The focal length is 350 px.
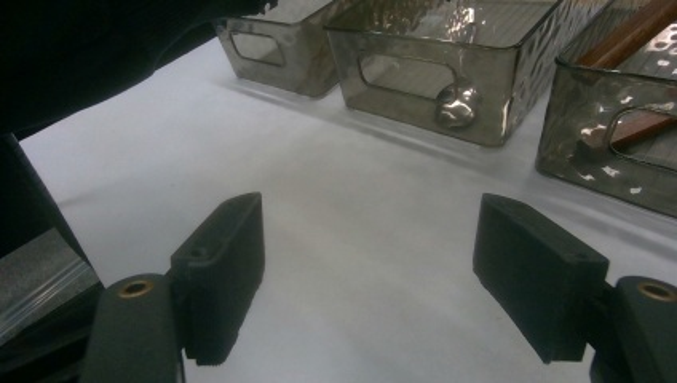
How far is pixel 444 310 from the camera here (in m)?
0.18

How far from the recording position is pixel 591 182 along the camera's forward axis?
0.664ft

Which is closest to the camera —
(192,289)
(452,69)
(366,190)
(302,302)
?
(192,289)

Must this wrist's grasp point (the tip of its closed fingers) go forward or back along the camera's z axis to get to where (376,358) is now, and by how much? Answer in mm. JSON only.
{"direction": "forward", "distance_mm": 58}

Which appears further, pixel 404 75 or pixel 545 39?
pixel 404 75

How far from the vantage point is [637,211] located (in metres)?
0.19

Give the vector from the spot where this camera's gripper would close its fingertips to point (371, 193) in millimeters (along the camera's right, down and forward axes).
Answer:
(15, -5, 134)

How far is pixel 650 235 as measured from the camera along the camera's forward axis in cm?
18.1

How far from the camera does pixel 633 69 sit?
27.3 cm

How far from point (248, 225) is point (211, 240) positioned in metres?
0.01

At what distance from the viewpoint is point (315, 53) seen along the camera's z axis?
321 millimetres

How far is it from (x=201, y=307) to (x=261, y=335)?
0.14m

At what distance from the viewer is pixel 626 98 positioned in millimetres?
161

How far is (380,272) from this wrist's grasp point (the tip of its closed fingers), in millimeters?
100

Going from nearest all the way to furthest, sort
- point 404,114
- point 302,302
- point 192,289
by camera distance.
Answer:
1. point 192,289
2. point 302,302
3. point 404,114

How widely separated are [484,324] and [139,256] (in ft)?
0.77

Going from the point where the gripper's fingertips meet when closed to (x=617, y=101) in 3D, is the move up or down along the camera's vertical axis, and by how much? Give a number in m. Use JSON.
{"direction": "up", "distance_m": 0.050}

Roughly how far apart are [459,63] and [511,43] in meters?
0.17

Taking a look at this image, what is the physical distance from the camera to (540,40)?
21.6cm

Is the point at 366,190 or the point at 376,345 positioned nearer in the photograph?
the point at 376,345

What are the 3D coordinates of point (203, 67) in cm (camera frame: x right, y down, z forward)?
(-18.4, -17.0, 47.5)

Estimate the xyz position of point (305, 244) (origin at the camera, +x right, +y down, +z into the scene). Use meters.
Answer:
(-0.021, 0.035, 0.228)

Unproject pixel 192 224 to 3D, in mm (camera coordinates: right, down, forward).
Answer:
(-112, 25, 266)

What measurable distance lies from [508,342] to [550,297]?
10.8 centimetres

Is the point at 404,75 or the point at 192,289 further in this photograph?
the point at 404,75

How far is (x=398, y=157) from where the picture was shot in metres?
0.27

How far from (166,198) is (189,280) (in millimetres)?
258
